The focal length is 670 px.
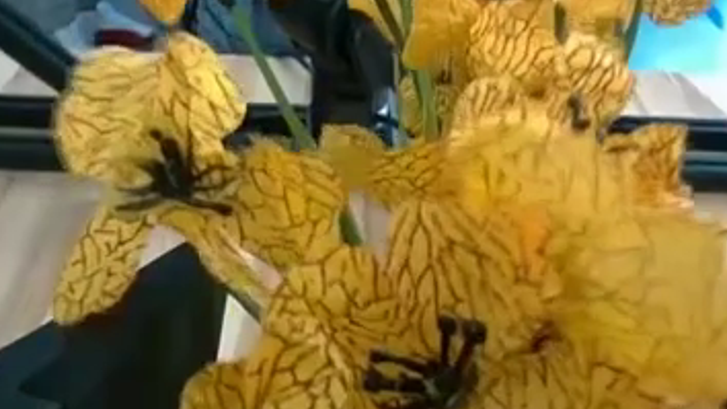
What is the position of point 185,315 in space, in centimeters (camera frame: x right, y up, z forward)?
(-2.2, -1.4, 8.5)

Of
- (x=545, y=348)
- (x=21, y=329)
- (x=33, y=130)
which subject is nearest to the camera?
(x=545, y=348)

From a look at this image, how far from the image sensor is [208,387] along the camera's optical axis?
0.073 m

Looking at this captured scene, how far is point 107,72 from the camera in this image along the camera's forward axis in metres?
0.084

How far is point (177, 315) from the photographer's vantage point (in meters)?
0.083

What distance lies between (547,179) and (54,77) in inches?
17.48

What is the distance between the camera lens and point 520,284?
0.065 meters

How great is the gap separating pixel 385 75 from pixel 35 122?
279mm

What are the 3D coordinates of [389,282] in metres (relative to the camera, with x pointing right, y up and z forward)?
(0.003, -0.008, 0.070)

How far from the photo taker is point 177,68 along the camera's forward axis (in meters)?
0.082

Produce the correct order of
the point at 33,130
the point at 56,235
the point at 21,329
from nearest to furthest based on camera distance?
1. the point at 21,329
2. the point at 56,235
3. the point at 33,130

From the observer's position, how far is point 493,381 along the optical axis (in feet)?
0.218

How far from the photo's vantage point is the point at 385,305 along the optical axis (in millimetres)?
70

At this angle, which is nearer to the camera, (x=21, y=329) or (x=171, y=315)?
(x=171, y=315)

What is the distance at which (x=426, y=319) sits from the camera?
0.225ft

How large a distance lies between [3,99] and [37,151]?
76 mm

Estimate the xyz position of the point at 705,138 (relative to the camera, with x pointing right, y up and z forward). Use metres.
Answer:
(0.276, 0.054, 0.534)

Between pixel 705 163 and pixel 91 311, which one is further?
pixel 705 163

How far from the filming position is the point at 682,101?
23.14 inches

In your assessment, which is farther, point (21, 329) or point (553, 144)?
point (21, 329)

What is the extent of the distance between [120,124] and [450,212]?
0.042 meters
